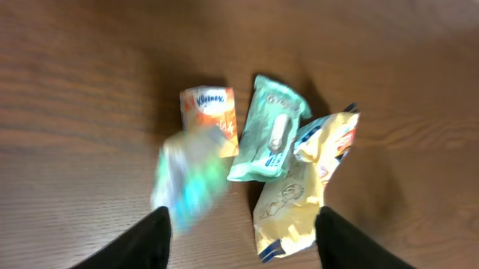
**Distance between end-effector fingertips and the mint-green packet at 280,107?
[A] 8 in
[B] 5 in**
[A]

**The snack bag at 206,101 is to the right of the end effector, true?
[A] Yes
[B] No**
[B]

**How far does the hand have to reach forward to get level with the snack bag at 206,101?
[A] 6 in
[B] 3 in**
[A]

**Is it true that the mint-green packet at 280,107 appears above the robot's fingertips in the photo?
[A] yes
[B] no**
[A]

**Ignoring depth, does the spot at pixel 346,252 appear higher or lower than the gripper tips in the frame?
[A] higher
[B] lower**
[B]

